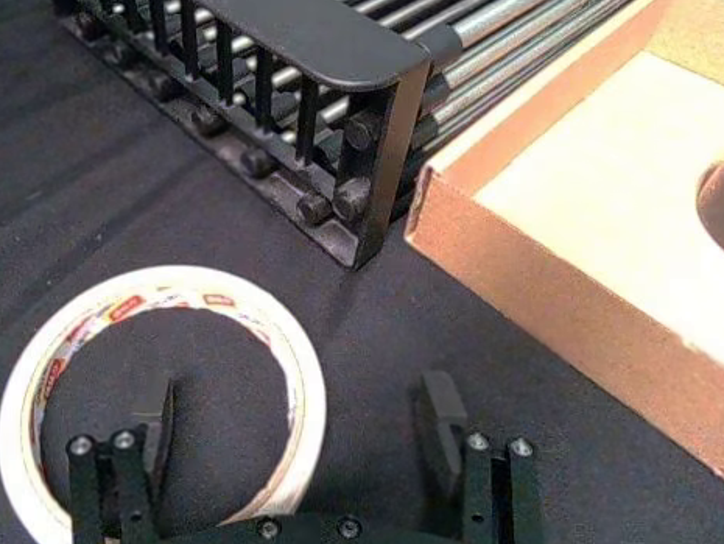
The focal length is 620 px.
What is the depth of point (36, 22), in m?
0.329
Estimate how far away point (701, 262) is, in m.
0.225
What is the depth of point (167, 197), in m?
0.243
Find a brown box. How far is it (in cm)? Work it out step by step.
Pixel: (556, 208)
Edges: (410, 241), (712, 241)
Apparent size = 712 − 410 = 302 px
Actual size ≈ 11.8 cm
Distance from the camera = focal length × actual size / apparent size = 620 × 11.8 / 302 = 24.2 cm
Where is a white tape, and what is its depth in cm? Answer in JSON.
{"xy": [112, 301], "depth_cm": 20.1}
